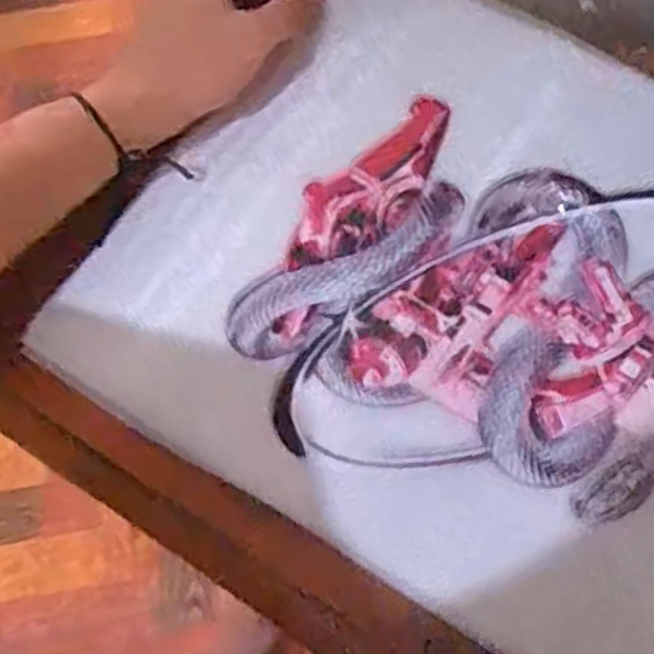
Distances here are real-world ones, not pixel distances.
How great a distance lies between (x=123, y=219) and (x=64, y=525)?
0.677 meters

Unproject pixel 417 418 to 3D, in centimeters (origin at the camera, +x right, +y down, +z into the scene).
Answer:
(4.8, 4.9, 46.6)

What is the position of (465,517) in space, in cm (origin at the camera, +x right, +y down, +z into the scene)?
(7.0, 9.7, 43.8)

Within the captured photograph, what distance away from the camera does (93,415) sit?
51.6 cm

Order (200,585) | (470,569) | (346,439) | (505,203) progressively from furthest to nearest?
(200,585), (505,203), (346,439), (470,569)

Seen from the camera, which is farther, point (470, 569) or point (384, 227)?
point (384, 227)

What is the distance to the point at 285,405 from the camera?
48.4 cm

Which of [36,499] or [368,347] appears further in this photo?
[36,499]

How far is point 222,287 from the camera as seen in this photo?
525 mm

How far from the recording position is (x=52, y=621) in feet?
3.500

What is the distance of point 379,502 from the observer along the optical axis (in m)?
0.452

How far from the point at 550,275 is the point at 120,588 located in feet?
2.500

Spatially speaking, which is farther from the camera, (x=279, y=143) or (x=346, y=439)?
(x=279, y=143)

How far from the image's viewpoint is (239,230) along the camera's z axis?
0.539 meters

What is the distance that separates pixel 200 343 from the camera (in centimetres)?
51.4

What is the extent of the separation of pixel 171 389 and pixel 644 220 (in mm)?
282

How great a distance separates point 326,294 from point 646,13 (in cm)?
29.3

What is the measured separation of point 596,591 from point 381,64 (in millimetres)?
346

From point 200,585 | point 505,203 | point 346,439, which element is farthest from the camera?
point 200,585

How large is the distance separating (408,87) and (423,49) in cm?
2.8

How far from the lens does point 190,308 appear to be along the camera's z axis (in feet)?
1.713

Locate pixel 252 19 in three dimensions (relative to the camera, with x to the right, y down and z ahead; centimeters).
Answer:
(-4.0, -18.1, 56.7)

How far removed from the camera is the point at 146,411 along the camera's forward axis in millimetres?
507
